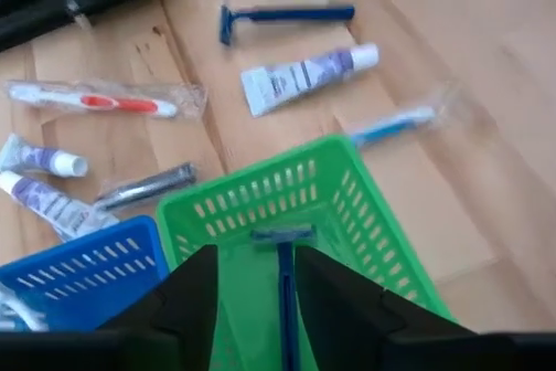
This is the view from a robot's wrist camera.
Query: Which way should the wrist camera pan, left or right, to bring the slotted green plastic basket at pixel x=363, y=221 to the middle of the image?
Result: Right
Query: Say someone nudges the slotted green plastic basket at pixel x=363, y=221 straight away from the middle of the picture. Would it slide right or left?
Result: Right
